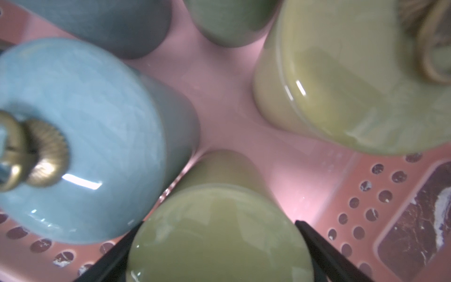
- is the pink basket at [351, 192] farther than 5.1 centimeters from the gripper fingertips, measured straight-line? Answer yes or no.
- yes
- Approaching the tea canister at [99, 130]: gripper up or down in frame?
- up
- is the tea canister left or right of the pink basket at [351, 192] in this picture?
- left
